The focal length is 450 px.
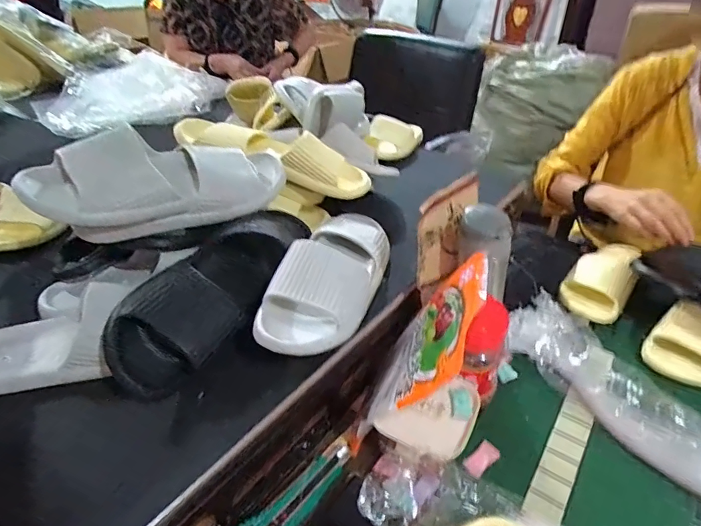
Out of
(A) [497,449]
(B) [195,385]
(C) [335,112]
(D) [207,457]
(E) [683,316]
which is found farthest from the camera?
(C) [335,112]

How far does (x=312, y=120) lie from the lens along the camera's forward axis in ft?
2.681

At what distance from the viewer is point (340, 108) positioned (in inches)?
33.40

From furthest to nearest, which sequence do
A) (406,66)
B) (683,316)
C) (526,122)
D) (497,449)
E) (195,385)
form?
(526,122) > (406,66) > (683,316) > (497,449) > (195,385)

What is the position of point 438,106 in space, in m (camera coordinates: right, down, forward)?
(0.265, -0.472, 1.372)

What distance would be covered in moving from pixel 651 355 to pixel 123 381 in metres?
0.710

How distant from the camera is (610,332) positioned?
0.713m

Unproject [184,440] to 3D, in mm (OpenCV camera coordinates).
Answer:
(-169, 180, 457)

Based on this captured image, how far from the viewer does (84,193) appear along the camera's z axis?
57.4cm

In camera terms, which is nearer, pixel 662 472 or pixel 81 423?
pixel 81 423

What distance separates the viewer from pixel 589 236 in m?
1.026

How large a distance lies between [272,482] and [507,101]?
76.12 inches

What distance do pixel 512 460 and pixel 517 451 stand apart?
15 millimetres

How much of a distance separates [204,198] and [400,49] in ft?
3.585

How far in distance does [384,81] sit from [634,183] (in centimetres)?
87.8

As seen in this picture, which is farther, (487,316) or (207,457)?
(487,316)

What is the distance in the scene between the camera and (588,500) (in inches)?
19.68

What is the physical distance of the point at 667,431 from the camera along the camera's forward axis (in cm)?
53.2

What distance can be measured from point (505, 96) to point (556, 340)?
1662 mm

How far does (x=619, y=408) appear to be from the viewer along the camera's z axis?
0.559 meters

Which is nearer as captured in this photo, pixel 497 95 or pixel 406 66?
pixel 406 66

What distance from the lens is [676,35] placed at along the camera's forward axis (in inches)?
67.22

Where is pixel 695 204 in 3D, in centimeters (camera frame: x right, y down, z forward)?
(64.1, -10.9, 84.8)
